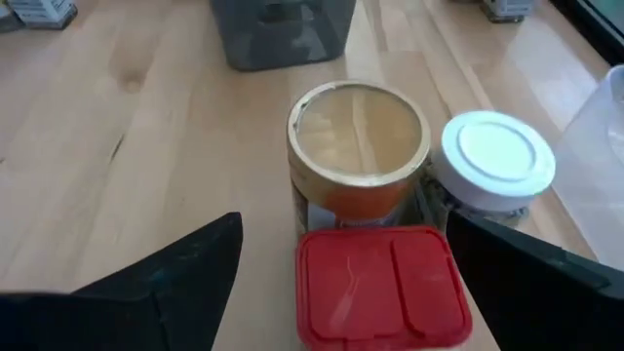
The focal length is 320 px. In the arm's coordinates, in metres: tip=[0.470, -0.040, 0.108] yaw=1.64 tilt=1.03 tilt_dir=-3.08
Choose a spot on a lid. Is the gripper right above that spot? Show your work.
Lid: pixel (497, 151)
Spot straight below the gripper: (338, 260)
Gap right in the picture: about 0.065 m
Gap up in the picture: about 0.035 m
Picture right, in the arm's axes = (cos(yaw), sin(yaw)) = (cos(1.64), sin(1.64)) = (-0.069, 0.998)
Picture up, in the arm's axes = (-sin(yaw), cos(yaw)) = (-0.998, -0.069)
Move = gap right * picture right + gap up * picture up = 0.065 * (-0.069, 0.998) + 0.035 * (-0.998, -0.069) = (-0.039, 0.062) m
Goal = tip + move = (0.470, -0.040) + (-0.039, 0.062) = (0.431, 0.022) m
Length of the move = sqrt((-0.039)^2 + 0.062^2) = 0.073 m
Lined up (within 0.02 m)? 0.073 >= 0.02, so no
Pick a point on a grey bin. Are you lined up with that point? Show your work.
Grey bin: pixel (283, 33)
Spot straight below the gripper: (338, 260)
Gap right in the picture: about -0.037 m
Gap up in the picture: about 0.225 m
Picture right, in the arm's axes = (cos(yaw), sin(yaw)) = (cos(1.64), sin(1.64)) = (-0.069, 0.998)
Picture up, in the arm's axes = (-sin(yaw), cos(yaw)) = (-0.998, -0.069)
Move = gap right * picture right + gap up * picture up = -0.037 * (-0.069, 0.998) + 0.225 * (-0.998, -0.069) = (-0.222, -0.052) m
Goal = tip + move = (0.470, -0.040) + (-0.222, -0.052) = (0.248, -0.092) m
Length of the move = sqrt((-0.222)^2 + (-0.052)^2) = 0.228 m
Lined up (within 0.02 m)? 0.228 >= 0.02, so no
